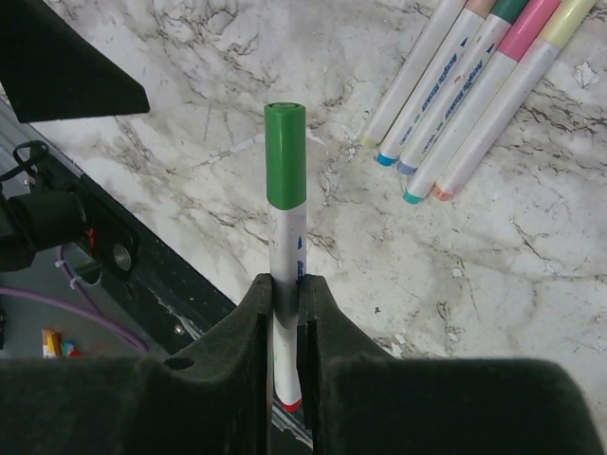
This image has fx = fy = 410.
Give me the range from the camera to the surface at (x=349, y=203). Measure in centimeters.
28.1 centimetres
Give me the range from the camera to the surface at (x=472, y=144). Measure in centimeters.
21.5 centimetres
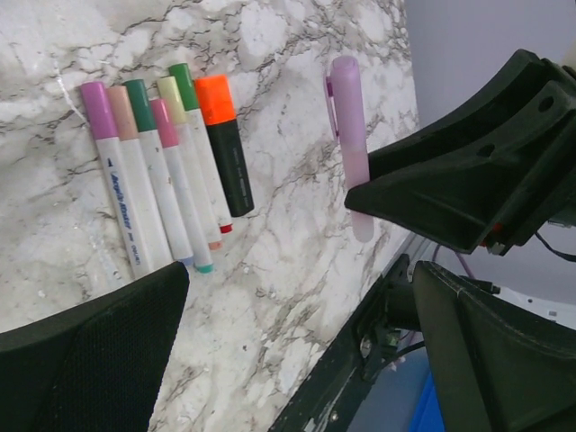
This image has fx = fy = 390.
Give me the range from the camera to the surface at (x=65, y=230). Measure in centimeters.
21.9 centimetres
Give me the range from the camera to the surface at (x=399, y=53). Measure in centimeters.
60.3 centimetres
